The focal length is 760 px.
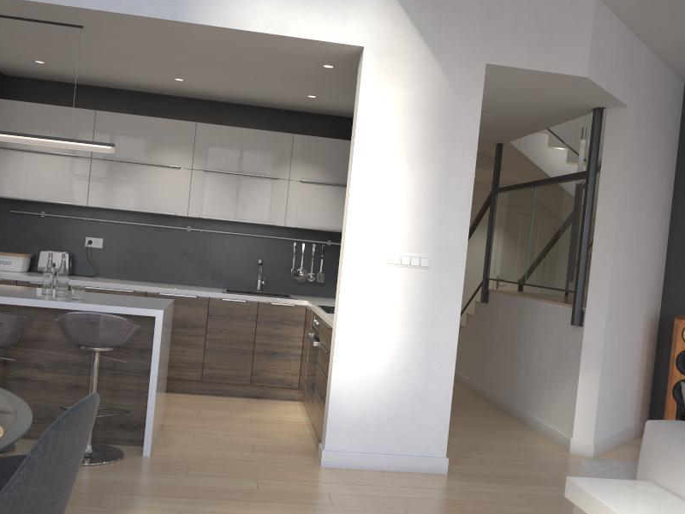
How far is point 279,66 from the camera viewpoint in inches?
204

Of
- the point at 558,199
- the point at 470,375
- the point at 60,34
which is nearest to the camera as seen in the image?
the point at 60,34

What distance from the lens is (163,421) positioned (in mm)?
5226

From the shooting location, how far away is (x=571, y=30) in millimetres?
4671

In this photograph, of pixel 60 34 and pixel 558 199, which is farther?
pixel 558 199

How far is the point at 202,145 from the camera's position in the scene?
6.41m

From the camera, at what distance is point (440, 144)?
457 centimetres

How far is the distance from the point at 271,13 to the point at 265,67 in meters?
0.86

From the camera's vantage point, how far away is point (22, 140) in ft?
15.1

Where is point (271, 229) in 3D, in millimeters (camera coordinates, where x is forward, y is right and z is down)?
(6829, -636, -250)

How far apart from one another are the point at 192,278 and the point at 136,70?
1.88 m

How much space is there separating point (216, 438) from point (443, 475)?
58.0 inches

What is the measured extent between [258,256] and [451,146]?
8.95ft

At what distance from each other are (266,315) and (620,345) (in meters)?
2.77

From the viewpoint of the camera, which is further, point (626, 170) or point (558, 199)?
point (558, 199)

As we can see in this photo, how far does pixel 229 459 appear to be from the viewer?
4.46 metres

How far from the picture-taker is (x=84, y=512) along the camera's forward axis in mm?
3411

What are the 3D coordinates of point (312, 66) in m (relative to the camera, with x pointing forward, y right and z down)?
(5.10, -0.20, -1.28)

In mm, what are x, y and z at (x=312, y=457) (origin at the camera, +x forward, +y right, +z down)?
(4694, -183, 1240)

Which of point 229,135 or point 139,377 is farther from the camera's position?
point 229,135

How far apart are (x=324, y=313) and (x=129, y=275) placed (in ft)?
7.39

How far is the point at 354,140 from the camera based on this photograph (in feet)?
14.8

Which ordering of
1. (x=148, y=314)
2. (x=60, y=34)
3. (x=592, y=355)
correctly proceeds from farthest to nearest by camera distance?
(x=592, y=355) > (x=60, y=34) > (x=148, y=314)
